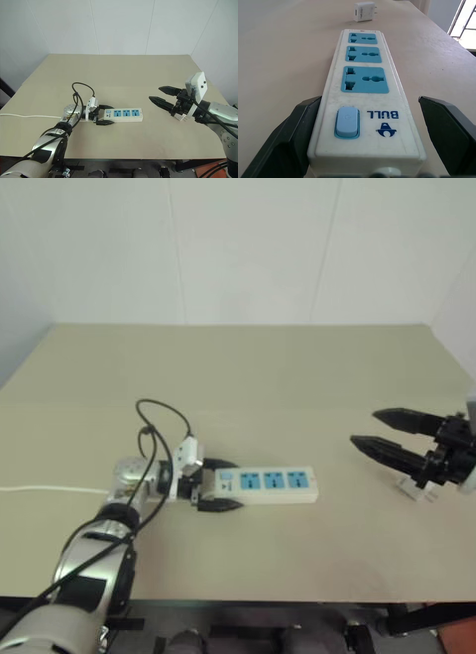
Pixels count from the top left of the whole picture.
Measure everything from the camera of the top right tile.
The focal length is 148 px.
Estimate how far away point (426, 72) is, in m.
0.18
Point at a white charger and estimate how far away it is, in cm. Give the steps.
Location: (364, 12)
Edges: (354, 12), (374, 12)
Apparent size = 374 - 354 = 20 px
Physical size: about 4.5 cm
Depth = focal length * physical size / apparent size = 148 * 4.5 / 20 = 33.3 cm
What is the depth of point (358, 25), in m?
0.30
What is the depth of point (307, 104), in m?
0.08
